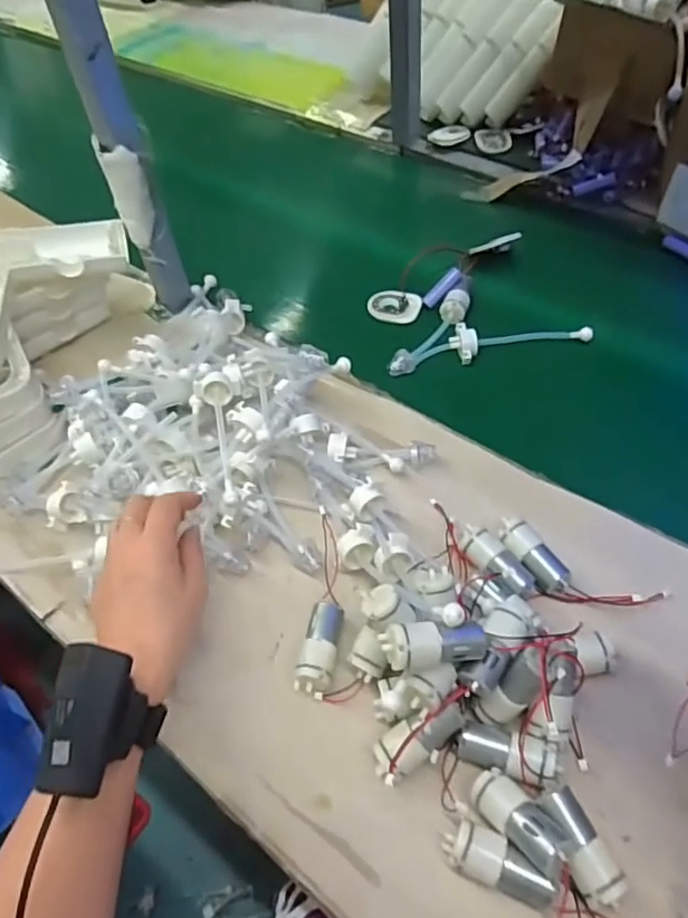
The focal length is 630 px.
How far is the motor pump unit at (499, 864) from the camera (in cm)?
36.5
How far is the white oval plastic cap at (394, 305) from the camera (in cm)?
70.9
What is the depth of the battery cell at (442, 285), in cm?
70.1
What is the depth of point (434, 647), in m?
0.377
